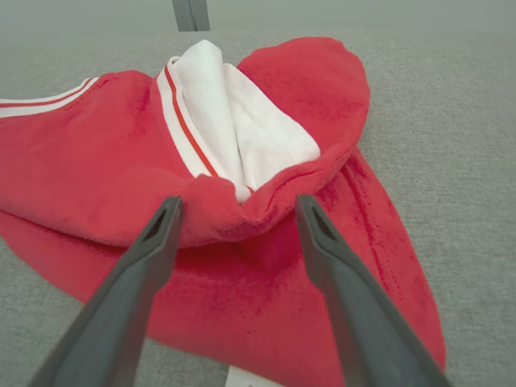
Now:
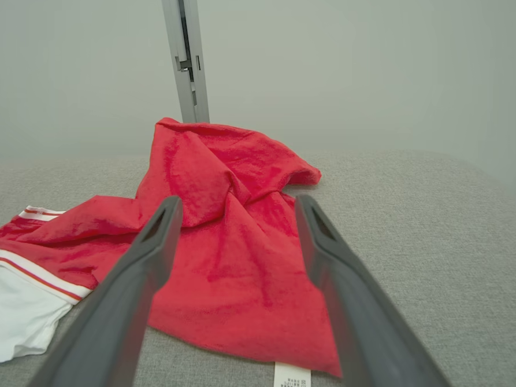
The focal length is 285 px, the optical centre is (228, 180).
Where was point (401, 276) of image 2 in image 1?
[467, 214]
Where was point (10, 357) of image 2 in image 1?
out of view
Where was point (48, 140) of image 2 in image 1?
[12, 27]
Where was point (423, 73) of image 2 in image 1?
out of view
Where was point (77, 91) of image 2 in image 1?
out of view
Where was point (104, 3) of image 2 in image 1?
out of view
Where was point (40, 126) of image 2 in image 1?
out of view
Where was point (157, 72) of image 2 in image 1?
out of view
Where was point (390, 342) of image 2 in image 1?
on the gripper
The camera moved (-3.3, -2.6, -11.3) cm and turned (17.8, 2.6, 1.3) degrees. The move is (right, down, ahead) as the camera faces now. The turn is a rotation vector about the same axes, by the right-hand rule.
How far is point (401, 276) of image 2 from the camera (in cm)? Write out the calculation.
Match in image 1: (467, 214)
Lens distortion: too large to triangulate
Depth by eye: about 26.0 cm
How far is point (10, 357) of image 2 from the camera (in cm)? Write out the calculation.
Match in image 1: out of view, so can't triangulate
Depth by eye: about 22.0 cm
